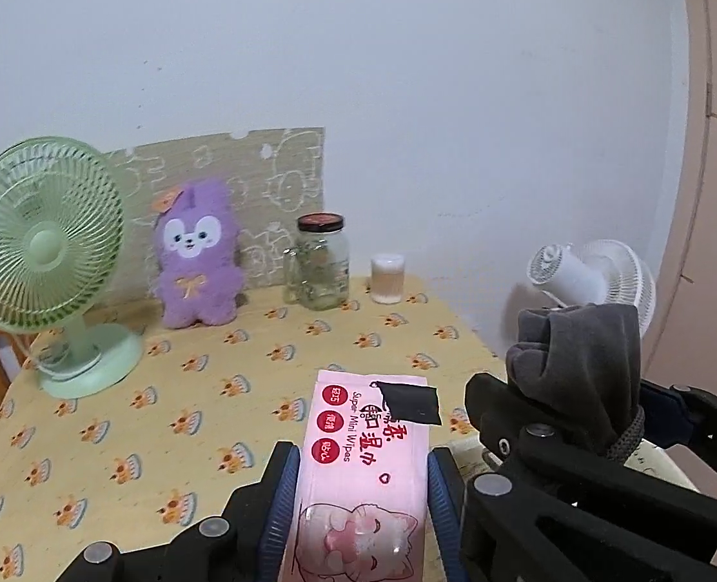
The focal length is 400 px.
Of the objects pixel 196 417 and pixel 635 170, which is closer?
pixel 196 417

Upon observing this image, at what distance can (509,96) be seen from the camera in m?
0.69

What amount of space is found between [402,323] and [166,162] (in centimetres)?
45.4

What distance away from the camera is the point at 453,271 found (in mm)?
811

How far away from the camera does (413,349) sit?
0.52 m

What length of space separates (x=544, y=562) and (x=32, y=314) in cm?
46.6

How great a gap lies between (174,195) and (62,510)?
0.46m

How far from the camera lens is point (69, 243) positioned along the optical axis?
0.33 m

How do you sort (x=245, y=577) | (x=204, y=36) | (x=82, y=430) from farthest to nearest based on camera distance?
(x=204, y=36)
(x=82, y=430)
(x=245, y=577)

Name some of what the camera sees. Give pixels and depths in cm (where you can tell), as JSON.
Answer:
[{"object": "purple plush bunny", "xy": [198, 255], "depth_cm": 54.2}, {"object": "worktop", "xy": [111, 455], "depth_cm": 32.7}, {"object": "green desk fan", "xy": [40, 255], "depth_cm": 30.1}, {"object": "glass jar", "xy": [320, 268]}, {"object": "patterned board", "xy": [285, 165], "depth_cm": 62.8}, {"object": "small cup", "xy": [388, 278], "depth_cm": 63.2}]

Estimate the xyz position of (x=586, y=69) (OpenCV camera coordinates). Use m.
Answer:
(0.512, -0.532, 0.701)

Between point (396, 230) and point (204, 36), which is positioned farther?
point (396, 230)

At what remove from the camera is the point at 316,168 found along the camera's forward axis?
64.8cm

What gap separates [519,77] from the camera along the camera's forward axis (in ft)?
2.21

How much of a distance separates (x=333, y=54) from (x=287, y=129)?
151 mm

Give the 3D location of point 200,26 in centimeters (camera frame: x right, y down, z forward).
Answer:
(-24.1, -42.8, 48.7)

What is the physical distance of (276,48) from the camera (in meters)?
0.54

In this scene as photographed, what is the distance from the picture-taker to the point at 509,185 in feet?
2.52
